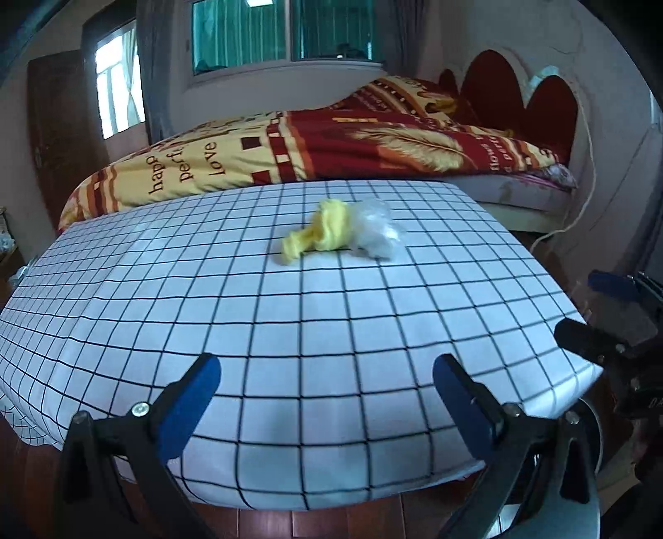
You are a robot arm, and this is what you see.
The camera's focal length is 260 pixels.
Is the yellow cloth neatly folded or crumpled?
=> crumpled
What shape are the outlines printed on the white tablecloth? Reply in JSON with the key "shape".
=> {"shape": "square"}
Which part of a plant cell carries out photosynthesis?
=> the chloroplast
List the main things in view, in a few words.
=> table, cloths, bed, bedding, curtains, windows, door, gripper jaws
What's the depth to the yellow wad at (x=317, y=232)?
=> 28.9 centimeters
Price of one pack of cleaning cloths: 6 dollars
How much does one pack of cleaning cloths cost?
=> One pack of cleaning cloths costs 6 dollars.
